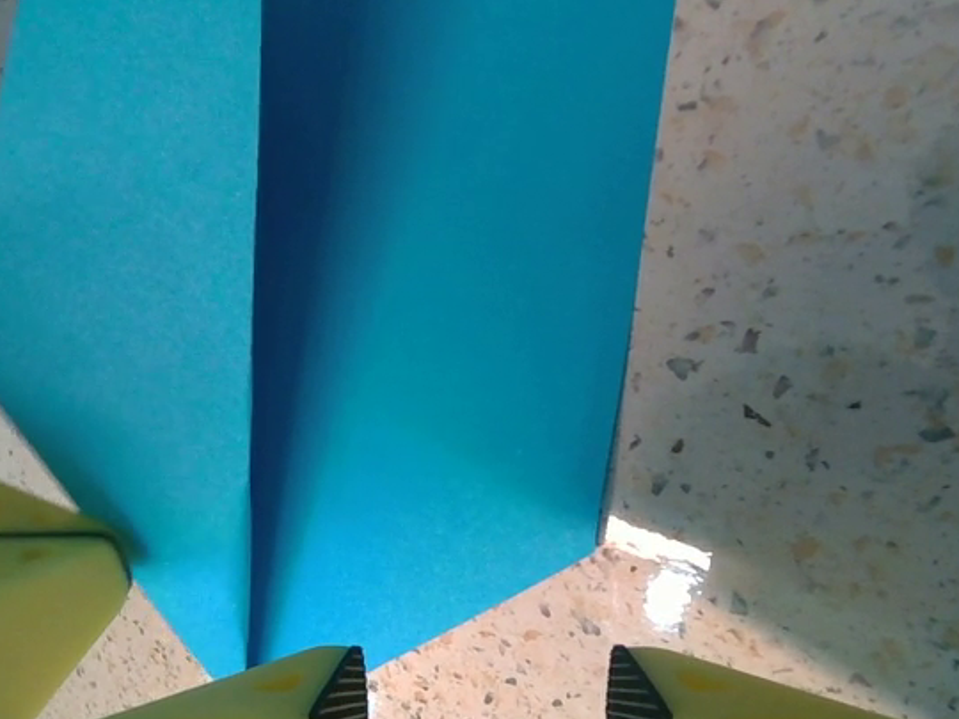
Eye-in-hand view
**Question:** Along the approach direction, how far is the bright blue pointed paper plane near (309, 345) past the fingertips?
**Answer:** around 2.1 in

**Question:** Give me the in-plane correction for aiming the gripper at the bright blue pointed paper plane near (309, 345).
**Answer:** left 1.3 in, up 1.1 in

